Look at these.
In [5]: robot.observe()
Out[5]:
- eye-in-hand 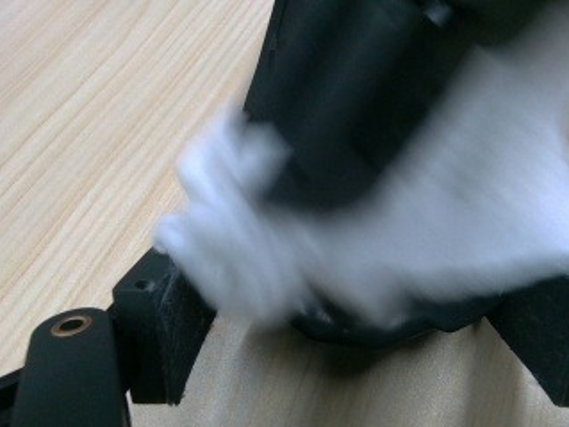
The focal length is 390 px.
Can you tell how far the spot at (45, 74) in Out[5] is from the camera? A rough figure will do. Approximately 0.22 metres.
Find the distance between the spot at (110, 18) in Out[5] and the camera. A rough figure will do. Approximately 0.23 metres.
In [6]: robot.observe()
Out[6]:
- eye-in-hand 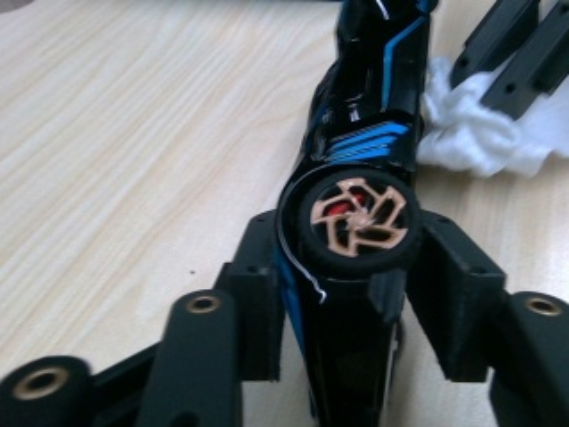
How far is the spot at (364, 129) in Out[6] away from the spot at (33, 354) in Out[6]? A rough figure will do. Approximately 0.13 metres.
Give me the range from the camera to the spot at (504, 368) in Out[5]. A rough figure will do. Approximately 0.09 metres.
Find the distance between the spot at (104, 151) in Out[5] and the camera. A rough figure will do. Approximately 0.17 metres.
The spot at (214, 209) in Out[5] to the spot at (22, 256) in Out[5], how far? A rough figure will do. Approximately 0.12 metres.
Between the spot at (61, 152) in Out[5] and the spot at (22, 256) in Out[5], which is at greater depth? The spot at (61, 152) in Out[5].
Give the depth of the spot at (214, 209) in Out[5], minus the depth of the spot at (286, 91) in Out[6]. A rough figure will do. -0.13 metres.
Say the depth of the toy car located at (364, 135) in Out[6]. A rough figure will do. Approximately 0.09 metres.
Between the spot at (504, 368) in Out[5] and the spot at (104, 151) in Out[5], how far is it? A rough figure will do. Approximately 0.17 metres.
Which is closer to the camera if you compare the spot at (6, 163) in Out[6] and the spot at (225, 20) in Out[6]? The spot at (6, 163) in Out[6].
